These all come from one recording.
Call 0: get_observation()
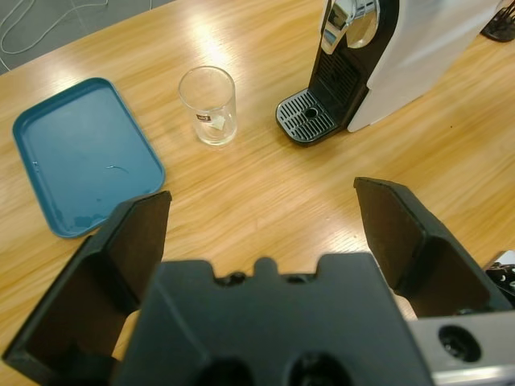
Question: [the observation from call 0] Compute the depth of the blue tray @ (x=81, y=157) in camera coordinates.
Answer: around 36.0 cm

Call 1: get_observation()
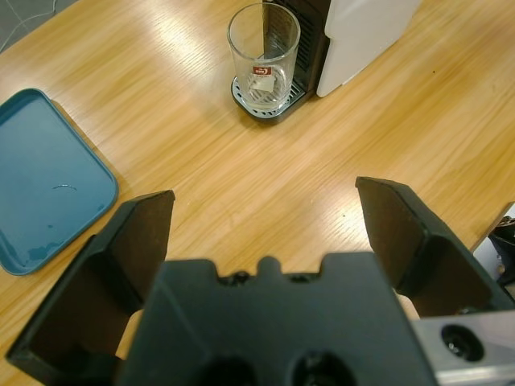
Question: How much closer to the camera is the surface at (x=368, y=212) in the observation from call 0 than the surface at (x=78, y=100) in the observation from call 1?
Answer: 23.1 cm

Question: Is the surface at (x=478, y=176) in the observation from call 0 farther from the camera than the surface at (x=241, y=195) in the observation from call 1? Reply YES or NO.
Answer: YES

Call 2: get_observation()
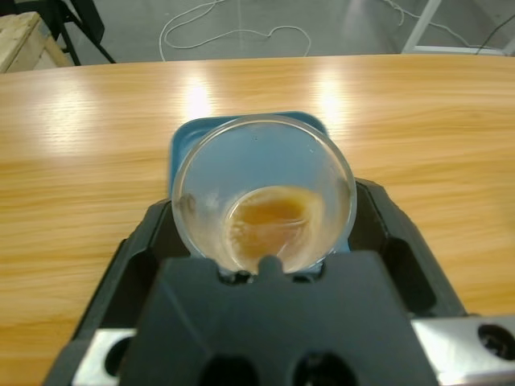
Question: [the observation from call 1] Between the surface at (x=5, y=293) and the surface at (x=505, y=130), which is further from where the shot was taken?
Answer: the surface at (x=505, y=130)

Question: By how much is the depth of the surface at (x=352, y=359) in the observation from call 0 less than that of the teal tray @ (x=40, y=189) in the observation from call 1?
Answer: 27.0 cm

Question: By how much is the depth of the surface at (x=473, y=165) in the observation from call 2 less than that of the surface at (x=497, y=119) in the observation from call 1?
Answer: 6.9 cm

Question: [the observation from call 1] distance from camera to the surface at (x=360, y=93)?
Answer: around 34.1 cm

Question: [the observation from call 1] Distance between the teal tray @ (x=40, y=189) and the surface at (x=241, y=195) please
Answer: around 26.4 cm

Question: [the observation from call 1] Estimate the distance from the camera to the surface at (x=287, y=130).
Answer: around 32.9 cm

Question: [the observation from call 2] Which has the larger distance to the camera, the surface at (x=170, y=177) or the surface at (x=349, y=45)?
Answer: the surface at (x=349, y=45)

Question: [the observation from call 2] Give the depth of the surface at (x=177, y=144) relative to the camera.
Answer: around 25.6 cm

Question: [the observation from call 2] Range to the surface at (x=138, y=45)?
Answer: around 151.4 cm

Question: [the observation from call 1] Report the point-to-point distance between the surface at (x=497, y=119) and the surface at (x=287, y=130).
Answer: around 30.2 cm

